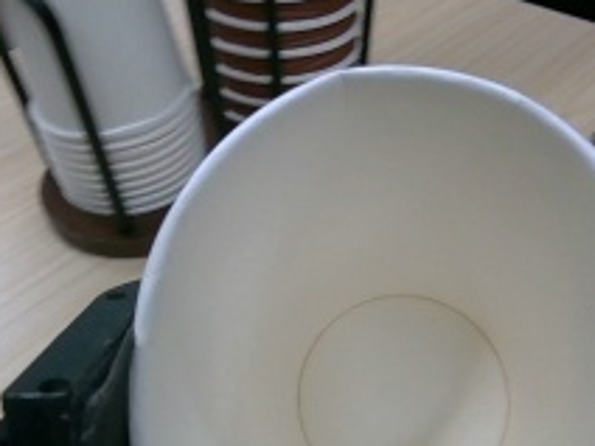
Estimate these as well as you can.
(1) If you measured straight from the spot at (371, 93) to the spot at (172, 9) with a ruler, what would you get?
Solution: Around 45.5cm
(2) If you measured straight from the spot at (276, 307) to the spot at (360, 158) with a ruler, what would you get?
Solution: Around 3.2cm
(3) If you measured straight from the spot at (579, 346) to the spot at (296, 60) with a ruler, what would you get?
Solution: Around 25.2cm
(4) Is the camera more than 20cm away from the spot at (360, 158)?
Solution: No
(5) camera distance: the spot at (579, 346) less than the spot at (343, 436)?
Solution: Yes
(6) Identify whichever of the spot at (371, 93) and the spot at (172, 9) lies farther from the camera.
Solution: The spot at (172, 9)
